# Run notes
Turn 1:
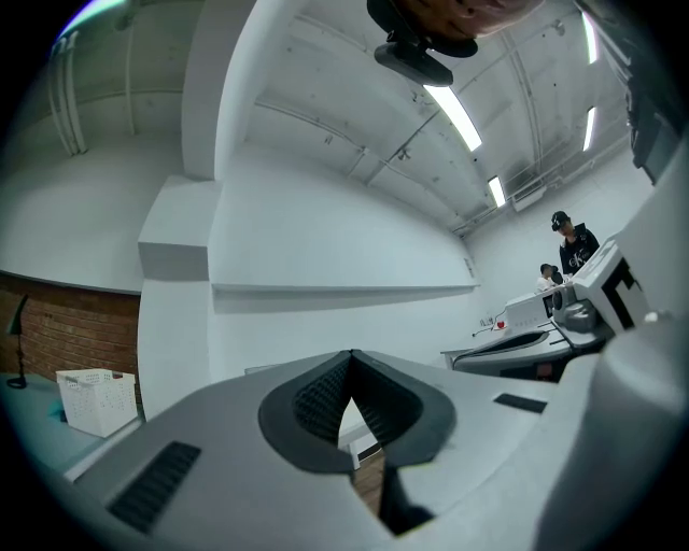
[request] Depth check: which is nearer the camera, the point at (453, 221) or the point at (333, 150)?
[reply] The point at (333, 150)
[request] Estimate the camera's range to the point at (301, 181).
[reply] 1.47m
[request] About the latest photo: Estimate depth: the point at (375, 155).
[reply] 1.75m
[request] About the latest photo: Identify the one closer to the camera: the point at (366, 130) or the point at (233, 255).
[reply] The point at (233, 255)
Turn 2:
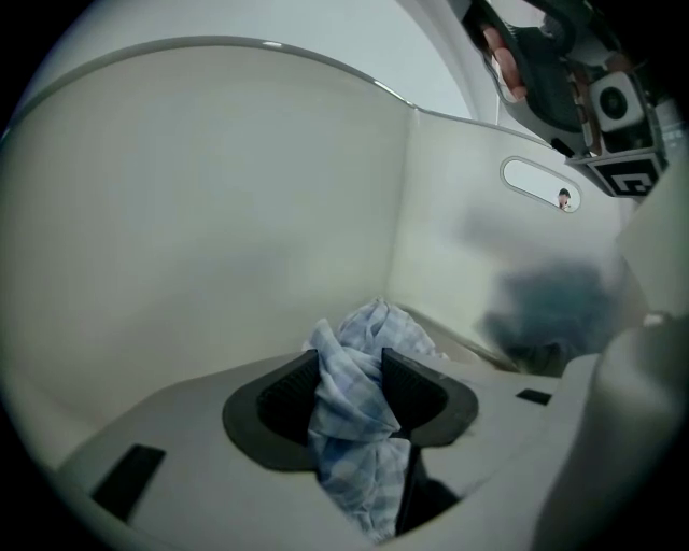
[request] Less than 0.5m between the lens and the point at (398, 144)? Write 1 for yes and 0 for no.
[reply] 1
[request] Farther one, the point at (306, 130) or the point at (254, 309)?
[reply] The point at (254, 309)
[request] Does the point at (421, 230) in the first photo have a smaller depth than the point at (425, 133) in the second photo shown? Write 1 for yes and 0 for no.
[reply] 0
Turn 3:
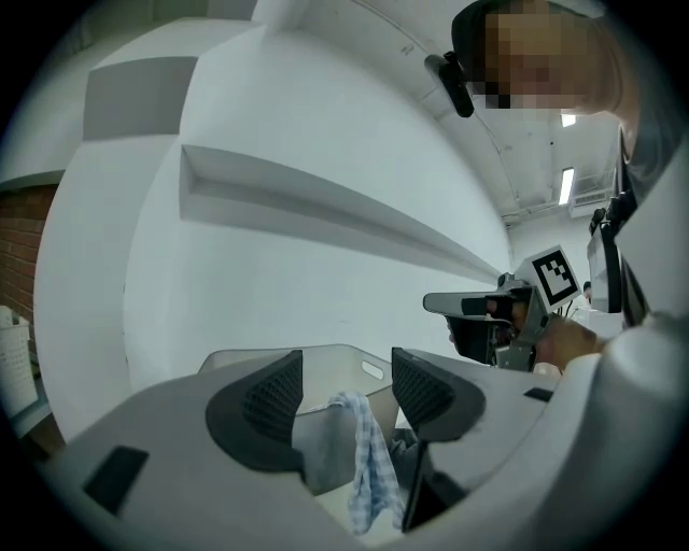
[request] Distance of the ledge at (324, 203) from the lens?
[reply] 0.57m
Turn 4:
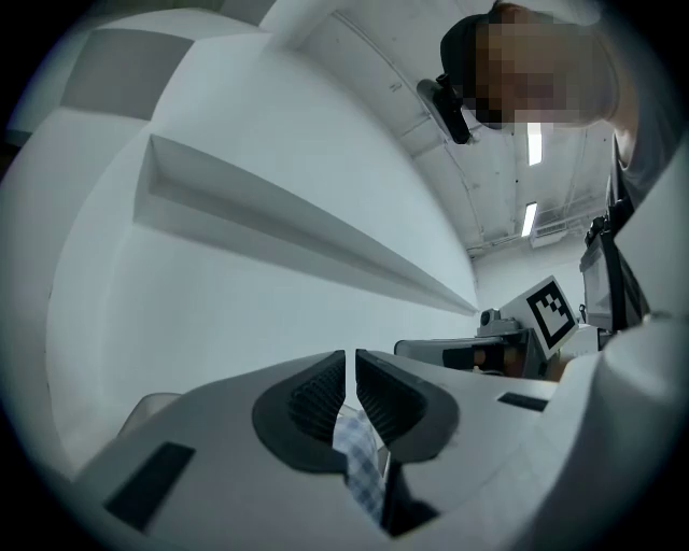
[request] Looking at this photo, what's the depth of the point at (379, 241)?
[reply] 0.60m
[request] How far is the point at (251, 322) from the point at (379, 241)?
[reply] 0.50m
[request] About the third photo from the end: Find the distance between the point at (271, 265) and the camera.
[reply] 0.29m
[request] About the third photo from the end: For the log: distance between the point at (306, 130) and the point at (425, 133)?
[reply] 0.36m
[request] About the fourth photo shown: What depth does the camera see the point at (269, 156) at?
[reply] 0.34m
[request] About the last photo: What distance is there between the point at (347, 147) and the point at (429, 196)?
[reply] 1.33m
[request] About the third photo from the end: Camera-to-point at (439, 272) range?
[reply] 0.45m
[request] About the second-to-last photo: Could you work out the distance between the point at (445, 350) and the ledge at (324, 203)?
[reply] 1.22m
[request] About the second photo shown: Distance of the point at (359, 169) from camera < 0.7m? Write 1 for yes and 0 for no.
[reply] 1
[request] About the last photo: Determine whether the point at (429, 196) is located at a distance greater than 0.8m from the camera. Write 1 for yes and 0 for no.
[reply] 1
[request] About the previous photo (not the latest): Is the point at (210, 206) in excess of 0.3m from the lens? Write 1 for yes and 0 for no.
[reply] 1
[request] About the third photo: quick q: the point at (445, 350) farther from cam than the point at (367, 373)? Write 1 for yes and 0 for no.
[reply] 1
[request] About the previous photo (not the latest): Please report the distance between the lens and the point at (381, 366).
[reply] 0.35m
